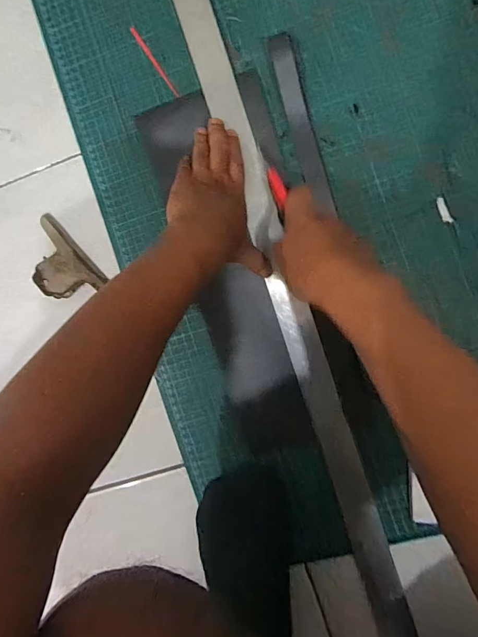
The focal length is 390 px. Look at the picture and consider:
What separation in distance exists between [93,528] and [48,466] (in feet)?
0.83

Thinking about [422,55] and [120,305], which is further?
[422,55]

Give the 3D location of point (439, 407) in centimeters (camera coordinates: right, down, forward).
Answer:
(11.6, 4.7, 26.2)

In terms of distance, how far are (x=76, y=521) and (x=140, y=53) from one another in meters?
0.52

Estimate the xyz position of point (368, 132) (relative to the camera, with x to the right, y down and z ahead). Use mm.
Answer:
(142, -207, 413)

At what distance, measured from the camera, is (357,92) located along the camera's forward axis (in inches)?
15.80

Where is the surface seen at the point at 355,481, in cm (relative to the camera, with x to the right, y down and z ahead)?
(12.4, 17.1, 50.0)

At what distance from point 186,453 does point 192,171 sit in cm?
33.5

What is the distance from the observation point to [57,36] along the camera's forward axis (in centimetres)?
38.7

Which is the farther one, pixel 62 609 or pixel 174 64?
pixel 174 64

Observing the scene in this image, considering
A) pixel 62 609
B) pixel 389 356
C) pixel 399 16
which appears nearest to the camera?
pixel 62 609

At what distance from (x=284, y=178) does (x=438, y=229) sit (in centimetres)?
17.5

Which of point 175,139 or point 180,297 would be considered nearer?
point 180,297

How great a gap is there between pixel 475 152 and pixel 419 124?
2.52 inches

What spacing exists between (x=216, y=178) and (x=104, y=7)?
0.864 feet

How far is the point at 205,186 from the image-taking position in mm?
365

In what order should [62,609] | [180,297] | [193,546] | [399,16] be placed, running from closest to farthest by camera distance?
[62,609] < [180,297] < [399,16] < [193,546]

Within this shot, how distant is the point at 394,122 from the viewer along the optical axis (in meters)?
0.41

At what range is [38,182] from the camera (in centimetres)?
43.1

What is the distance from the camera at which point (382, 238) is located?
17.33 inches

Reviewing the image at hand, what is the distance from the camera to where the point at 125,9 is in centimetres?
38.1

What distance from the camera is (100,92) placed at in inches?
15.98

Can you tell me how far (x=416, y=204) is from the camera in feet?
1.42
